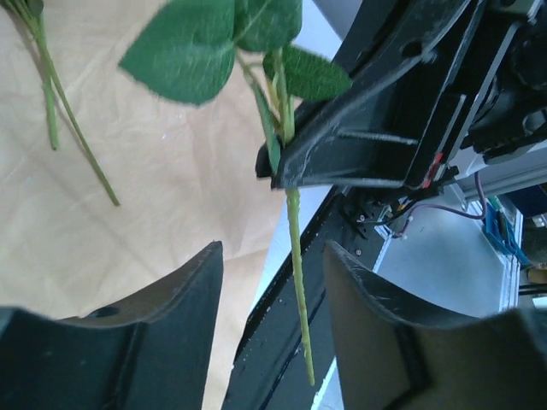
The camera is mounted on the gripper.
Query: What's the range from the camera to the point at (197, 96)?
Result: Approximately 9.2 centimeters.
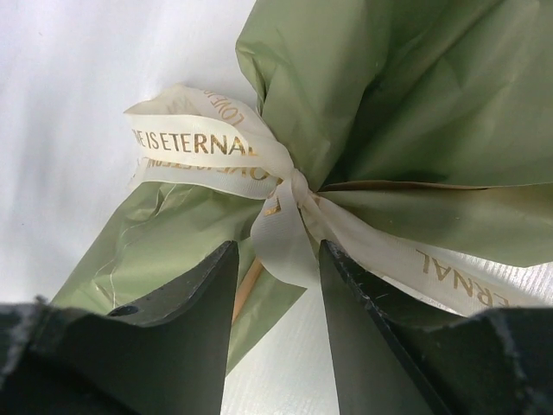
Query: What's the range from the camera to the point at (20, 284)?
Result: Approximately 32.1 centimeters.
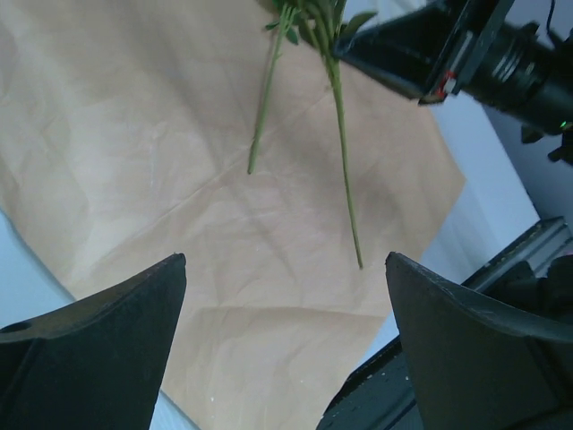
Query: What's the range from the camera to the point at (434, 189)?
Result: Approximately 56.1 centimeters.
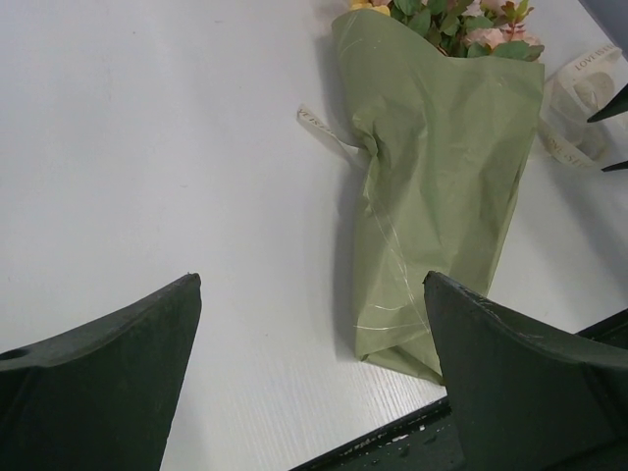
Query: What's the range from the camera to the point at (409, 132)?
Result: Approximately 40.3 centimeters.
